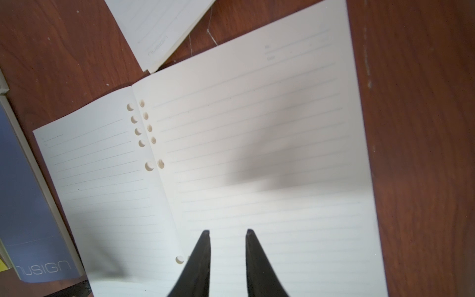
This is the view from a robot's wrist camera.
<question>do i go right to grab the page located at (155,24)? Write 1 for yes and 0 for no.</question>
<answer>0</answer>
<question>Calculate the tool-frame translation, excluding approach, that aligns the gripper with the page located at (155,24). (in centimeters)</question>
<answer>Left: 5.5 cm, then up: 10.8 cm</answer>
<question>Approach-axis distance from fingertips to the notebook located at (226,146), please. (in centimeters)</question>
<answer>Approximately 4.8 cm</answer>
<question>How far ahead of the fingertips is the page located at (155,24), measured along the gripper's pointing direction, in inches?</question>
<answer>Approximately 3.1 in</answer>
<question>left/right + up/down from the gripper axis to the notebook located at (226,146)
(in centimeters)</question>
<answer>Left: 0.5 cm, then up: 3.3 cm</answer>
